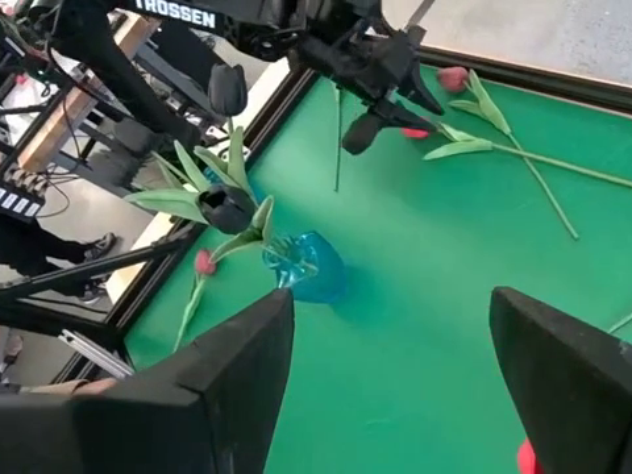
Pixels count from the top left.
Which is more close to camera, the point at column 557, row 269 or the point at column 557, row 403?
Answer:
The point at column 557, row 403 sits closer.
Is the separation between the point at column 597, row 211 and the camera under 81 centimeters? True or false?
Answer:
true
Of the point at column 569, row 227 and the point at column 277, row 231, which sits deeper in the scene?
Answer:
the point at column 277, row 231
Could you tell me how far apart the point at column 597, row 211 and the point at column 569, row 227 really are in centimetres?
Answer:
The distance is about 3.1 centimeters.
